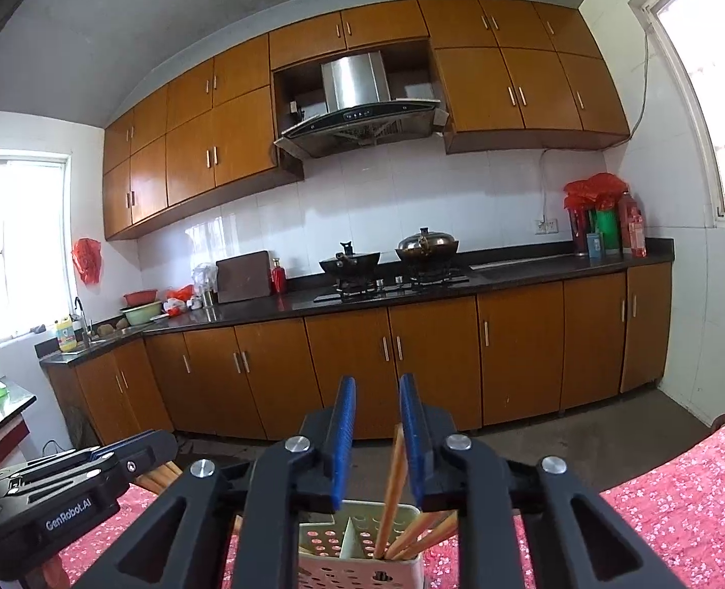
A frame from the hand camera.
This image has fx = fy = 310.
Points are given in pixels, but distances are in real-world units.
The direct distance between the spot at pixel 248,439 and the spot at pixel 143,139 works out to 2.19 m.
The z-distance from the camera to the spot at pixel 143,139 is 1.63 m.
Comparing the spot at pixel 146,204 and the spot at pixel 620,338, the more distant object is the spot at pixel 146,204.
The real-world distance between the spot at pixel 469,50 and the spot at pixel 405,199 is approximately 1.00 m.
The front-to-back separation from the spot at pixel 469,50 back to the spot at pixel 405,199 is 0.57 m.
